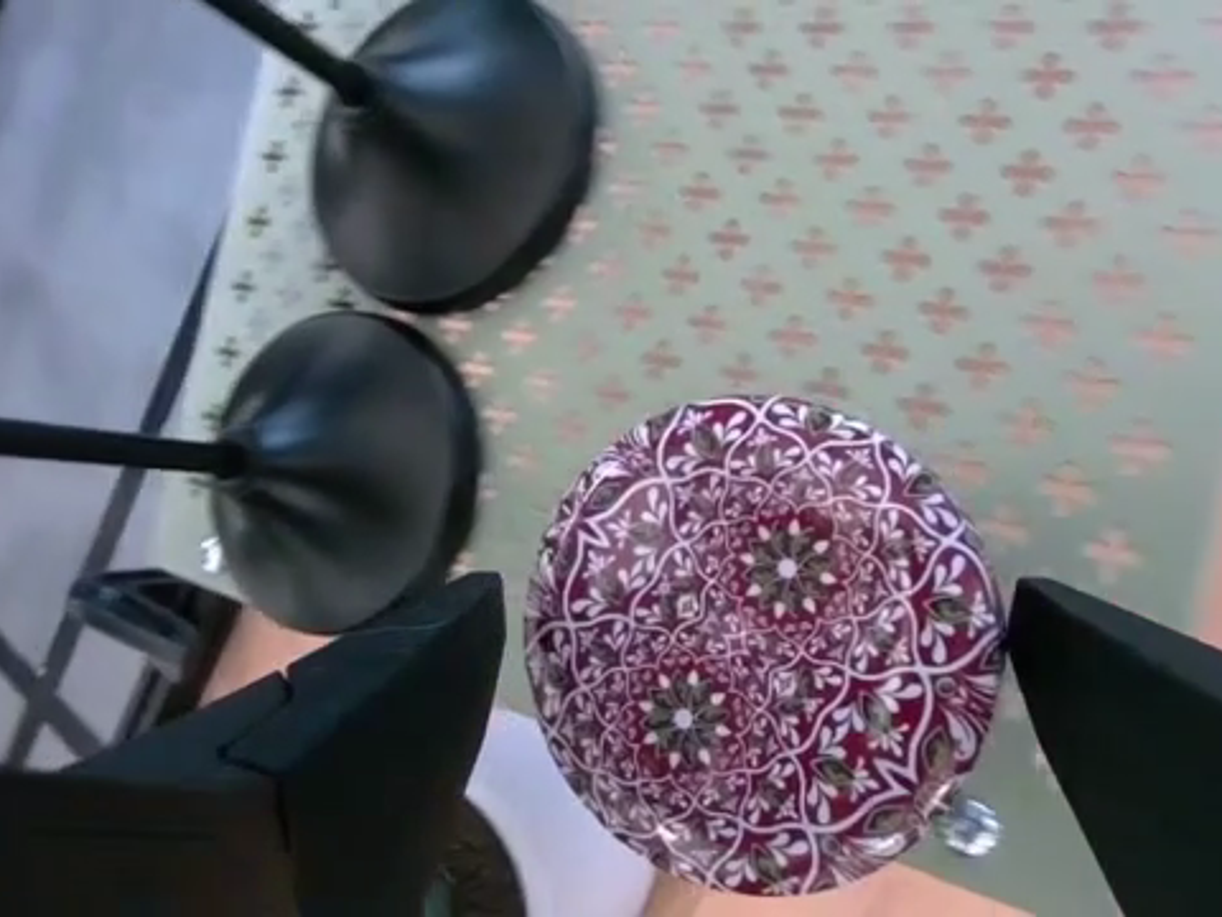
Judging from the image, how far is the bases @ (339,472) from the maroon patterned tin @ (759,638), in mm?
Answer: The distance is about 88 mm.
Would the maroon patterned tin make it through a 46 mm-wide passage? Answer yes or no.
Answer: no
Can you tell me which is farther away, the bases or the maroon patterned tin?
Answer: The bases are further away.
